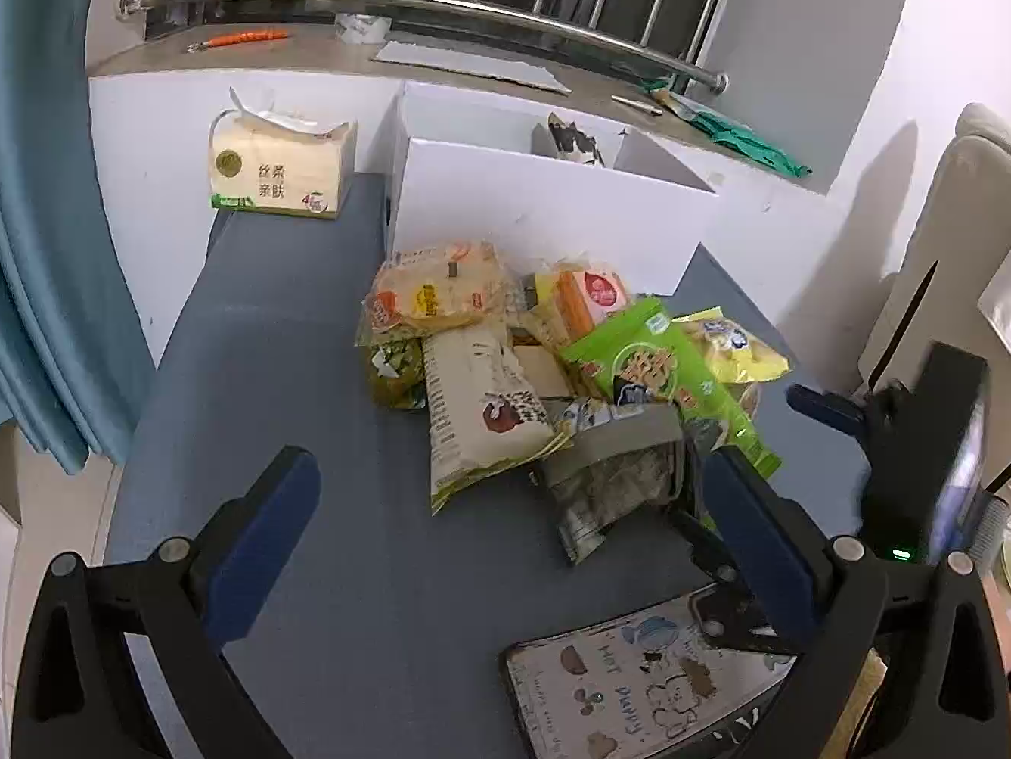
Prompt: With x set to the tissue pack's center column, would img[:, :x] contain the grey-wrapped packet at (614,472)'s center?
[A] yes [B] no
Response: B

Prompt: If a printed copy of the photo were rotated by 180 degrees once, where would the yellow bag at (739,347) be, right or left?
[A] right [B] left
Response: B

Prompt: Scanning the image column by column from right to left, which do you reach first, the orange-white packet at (440,294) or the tissue pack?
[A] the orange-white packet [B] the tissue pack
Response: A

Prompt: Imagine walking toward the camera from a point far beyond both objects along its line of sight. Which would you reach first, the tissue pack or the long beige packet at (482,404)?
[A] the long beige packet [B] the tissue pack
Response: B

